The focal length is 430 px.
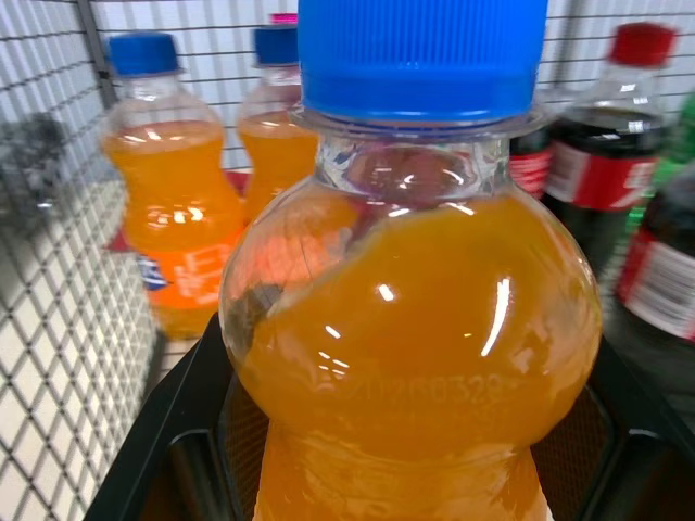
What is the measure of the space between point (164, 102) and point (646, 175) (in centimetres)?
26.4

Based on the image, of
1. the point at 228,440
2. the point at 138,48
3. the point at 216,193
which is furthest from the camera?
the point at 216,193

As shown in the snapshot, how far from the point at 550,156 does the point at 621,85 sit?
0.165 ft

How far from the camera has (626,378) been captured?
0.215ft

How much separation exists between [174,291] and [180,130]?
0.084 m

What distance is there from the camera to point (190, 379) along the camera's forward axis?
0.067 metres

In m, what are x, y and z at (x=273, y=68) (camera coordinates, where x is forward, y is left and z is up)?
(0.208, 0.036, 0.094)

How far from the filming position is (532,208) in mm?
67

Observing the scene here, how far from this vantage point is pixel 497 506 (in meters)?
0.074

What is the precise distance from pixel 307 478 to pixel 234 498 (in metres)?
0.014

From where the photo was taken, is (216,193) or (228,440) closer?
(228,440)

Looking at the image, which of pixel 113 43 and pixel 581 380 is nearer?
pixel 581 380

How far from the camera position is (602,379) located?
6.6 cm

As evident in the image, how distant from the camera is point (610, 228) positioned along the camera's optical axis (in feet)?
0.872

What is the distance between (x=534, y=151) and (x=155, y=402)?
237 mm

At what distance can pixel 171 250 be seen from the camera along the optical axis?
0.724ft

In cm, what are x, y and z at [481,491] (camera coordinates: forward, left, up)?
(7.0, -2.2, -3.8)

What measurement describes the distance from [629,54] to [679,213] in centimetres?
10.5

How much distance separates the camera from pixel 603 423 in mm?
60

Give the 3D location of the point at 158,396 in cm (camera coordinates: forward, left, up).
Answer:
(6.5, 2.8, -2.0)

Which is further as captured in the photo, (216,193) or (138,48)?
(216,193)

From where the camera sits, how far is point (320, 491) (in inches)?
2.88

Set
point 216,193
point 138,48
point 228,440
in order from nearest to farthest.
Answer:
point 228,440, point 138,48, point 216,193
